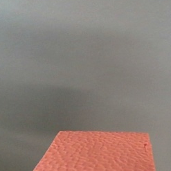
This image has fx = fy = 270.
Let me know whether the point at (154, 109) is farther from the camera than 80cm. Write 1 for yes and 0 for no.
0
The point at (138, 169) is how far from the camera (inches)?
4.8in
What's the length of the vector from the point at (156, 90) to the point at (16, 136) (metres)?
0.200m
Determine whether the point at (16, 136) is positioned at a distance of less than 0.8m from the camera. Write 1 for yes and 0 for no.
1
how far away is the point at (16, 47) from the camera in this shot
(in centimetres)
35.3cm
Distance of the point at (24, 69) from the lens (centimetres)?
35.7cm
